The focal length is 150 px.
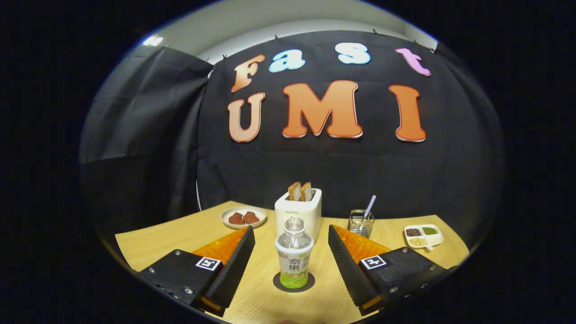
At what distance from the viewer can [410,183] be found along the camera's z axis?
1.385ft

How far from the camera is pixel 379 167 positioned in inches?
18.54

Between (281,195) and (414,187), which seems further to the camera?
(281,195)

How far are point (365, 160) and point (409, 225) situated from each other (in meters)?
0.344

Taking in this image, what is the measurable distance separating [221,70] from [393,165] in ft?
4.469

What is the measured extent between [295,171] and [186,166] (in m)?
0.789

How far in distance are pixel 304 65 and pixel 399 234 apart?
89.5 cm

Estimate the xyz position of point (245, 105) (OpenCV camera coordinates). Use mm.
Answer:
(-250, -385, 710)

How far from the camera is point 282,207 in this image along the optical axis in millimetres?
368

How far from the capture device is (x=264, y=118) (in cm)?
65.2

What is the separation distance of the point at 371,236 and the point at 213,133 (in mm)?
1029

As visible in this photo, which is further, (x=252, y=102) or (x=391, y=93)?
(x=252, y=102)

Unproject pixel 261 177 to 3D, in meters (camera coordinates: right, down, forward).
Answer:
(-0.147, 0.051, 0.694)

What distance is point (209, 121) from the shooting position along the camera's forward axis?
86.2 centimetres

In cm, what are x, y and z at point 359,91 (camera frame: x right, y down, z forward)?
(26.5, -34.1, 45.9)

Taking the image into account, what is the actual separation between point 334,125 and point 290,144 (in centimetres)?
20.1

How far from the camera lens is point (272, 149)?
2.134 feet

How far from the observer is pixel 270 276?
0.786ft

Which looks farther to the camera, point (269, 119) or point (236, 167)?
point (236, 167)

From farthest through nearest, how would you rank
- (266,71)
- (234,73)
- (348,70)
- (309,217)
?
(234,73), (266,71), (348,70), (309,217)

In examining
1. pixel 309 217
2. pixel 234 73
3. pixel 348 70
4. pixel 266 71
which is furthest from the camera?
pixel 234 73

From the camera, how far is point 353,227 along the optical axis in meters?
0.357

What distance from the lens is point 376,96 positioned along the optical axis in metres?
0.436
